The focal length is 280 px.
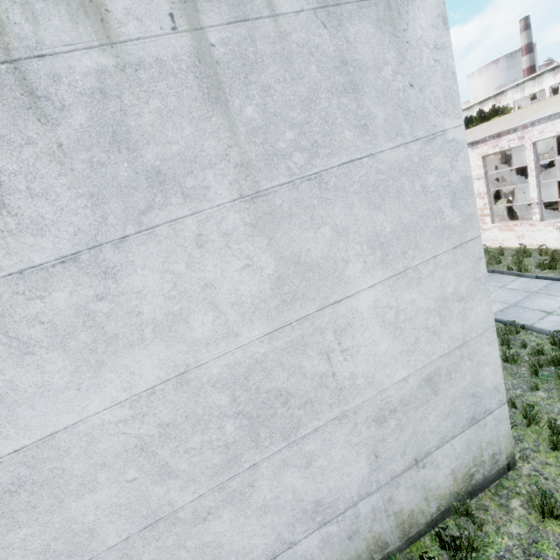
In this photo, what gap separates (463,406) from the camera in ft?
13.1

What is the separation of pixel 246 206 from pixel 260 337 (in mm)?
1321

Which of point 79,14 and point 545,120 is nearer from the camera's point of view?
point 79,14

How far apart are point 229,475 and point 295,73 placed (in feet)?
13.5

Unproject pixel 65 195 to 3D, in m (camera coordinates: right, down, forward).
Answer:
(-1.71, -0.67, 2.22)

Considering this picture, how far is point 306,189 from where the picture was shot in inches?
111

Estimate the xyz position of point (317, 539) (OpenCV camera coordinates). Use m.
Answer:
(0.47, 3.26, 3.51)

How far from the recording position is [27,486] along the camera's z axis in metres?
2.44

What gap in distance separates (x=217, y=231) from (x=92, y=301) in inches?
48.0

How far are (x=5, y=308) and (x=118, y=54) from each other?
7.17ft

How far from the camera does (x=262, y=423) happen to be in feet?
10.0

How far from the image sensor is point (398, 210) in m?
3.19

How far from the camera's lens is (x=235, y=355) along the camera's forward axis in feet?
9.33

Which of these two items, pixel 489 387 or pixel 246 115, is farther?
pixel 489 387

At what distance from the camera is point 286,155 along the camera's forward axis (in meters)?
2.71

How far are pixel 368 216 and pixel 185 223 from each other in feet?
6.31

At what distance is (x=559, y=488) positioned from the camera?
4.12m

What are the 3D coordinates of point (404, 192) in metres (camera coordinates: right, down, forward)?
(1.42, -0.99, 3.18)

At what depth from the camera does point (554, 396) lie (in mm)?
5469

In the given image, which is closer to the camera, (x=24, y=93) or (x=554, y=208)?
(x=24, y=93)

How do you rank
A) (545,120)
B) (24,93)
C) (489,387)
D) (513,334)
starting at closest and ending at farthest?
(24,93) → (489,387) → (513,334) → (545,120)

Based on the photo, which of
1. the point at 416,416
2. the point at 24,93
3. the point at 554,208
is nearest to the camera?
the point at 24,93

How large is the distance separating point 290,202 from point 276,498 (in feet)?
10.9
